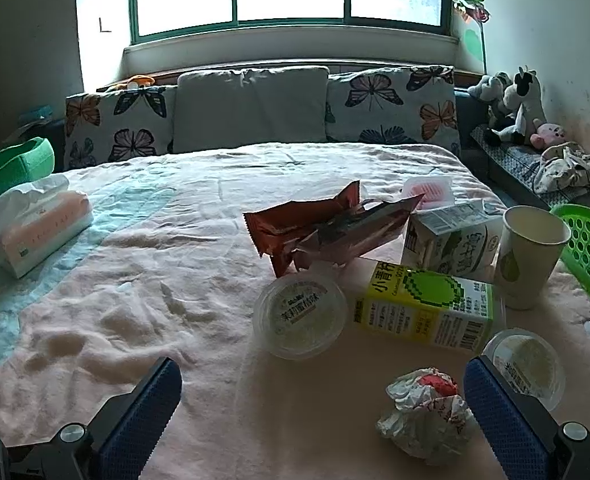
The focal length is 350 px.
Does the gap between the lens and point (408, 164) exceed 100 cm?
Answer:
No.
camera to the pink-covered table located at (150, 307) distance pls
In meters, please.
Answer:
0.308 m.
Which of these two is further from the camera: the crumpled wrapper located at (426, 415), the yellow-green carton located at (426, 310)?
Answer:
The yellow-green carton.
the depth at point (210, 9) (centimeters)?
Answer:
179.9 cm.
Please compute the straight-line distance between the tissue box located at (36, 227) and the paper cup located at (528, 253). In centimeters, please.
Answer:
55.8 cm.
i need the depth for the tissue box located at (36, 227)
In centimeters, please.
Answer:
37.7 cm.
